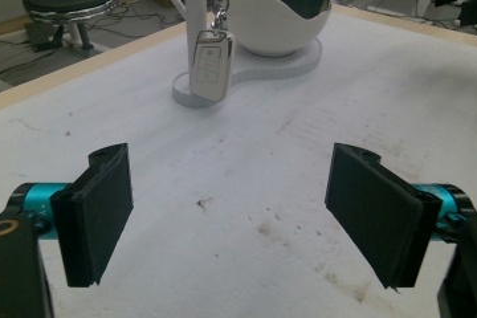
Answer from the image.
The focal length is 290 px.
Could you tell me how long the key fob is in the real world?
65 millimetres

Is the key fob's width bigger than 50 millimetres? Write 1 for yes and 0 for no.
0

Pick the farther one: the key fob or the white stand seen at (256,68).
the white stand

